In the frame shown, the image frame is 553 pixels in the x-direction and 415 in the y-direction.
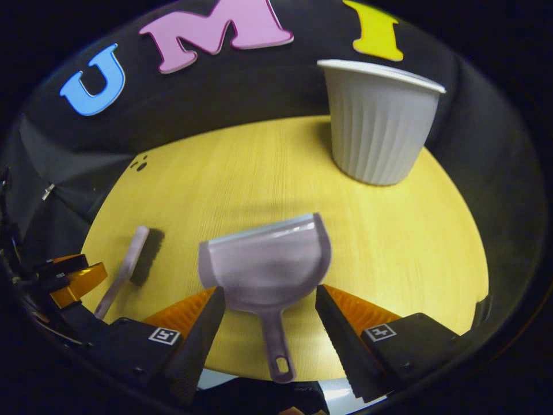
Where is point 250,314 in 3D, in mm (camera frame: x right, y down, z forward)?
(-33, 166, 212)

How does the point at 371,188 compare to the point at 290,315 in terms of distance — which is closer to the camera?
the point at 290,315

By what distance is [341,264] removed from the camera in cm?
24.8

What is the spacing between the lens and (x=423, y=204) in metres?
0.280

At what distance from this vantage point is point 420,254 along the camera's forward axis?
22.7cm

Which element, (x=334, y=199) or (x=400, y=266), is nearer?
(x=400, y=266)

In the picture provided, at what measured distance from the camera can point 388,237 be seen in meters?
0.258

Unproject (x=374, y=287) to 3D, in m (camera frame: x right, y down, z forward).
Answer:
(0.144, 0.129, 0.216)

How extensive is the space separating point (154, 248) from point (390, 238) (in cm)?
43.1

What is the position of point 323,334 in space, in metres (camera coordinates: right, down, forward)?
(0.065, 0.189, 0.182)

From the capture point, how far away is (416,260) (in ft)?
0.731

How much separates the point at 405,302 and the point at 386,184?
0.795 feet

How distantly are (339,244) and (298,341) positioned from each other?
0.573ft

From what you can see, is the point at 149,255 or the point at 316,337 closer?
the point at 316,337

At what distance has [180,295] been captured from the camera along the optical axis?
23.8 centimetres

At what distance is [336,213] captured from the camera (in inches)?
11.83

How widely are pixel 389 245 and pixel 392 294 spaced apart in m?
0.089

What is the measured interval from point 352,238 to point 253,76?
46.2cm

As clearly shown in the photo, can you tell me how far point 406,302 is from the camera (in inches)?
7.36

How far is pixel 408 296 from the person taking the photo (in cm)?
19.2
